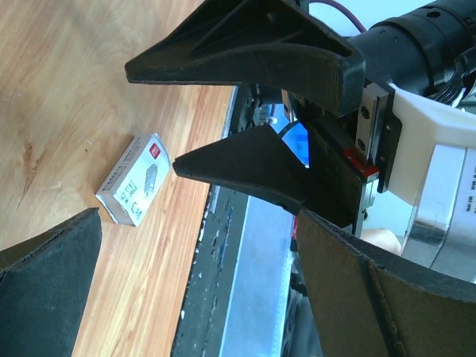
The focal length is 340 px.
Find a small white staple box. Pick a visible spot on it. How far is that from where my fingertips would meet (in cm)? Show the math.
Where the fingertips would meet: at (197, 215), depth ≈ 14.9 cm
Small white staple box: at (125, 195), depth ≈ 20.2 cm
Ahead = object depth - fingertip depth = 20.2 - 14.9 = 5.3 cm
Right of the fingertips ≈ -4.2 cm
Down from the fingertips ≈ -0.6 cm
Total distance = sqrt(ahead^2 + right^2 + down^2) = sqrt(5.3^2 + (-4.2)^2 + (-0.6)^2) = 6.8 cm
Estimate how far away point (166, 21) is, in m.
0.264
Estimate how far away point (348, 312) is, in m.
0.097
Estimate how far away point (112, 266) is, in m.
0.218
